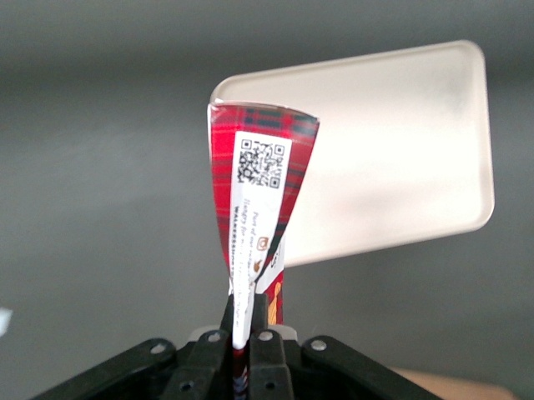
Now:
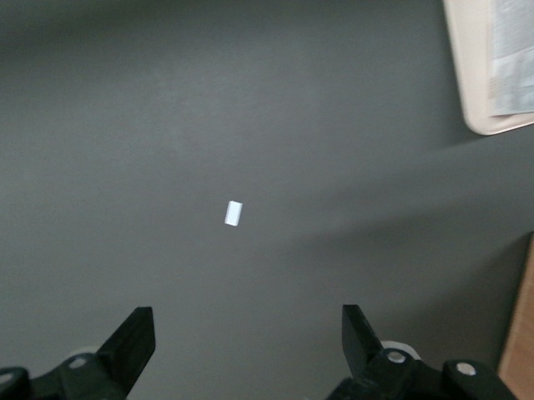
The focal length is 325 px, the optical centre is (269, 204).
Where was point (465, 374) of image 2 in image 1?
on the gripper
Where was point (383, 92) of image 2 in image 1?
[163, 216]
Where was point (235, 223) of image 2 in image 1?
[1, 334]
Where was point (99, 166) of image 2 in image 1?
out of view
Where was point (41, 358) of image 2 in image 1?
out of view
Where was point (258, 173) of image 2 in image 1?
[30, 283]
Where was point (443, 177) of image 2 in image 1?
[223, 301]
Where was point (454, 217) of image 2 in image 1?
hidden
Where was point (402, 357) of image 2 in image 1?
on the gripper
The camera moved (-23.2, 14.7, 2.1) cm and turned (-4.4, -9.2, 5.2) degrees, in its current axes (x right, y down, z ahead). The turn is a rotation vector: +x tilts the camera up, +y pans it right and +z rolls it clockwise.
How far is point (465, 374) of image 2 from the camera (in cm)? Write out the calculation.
Match in image 1: it moves with the camera, so can't triangulate
Depth ≈ 9.2 cm
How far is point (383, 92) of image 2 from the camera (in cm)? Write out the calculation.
Match in image 1: (163, 216)
Lens distortion: small
Corrected for the turn = (163, 216) rotated by (4.4, 9.2, -5.2) degrees = (219, 198)
Disparity in x = 219 - 383 = -164 px
Pixels from centre = 219 - 269 = -50 px
Depth = (focal length · move right - pixels from centre · move ahead) / disparity = (325 · (-23.2) - (-50) · 2.1) / (-164) = (-7540 - (-105)) / (-164) = -7435 / (-164) = 45.3 cm
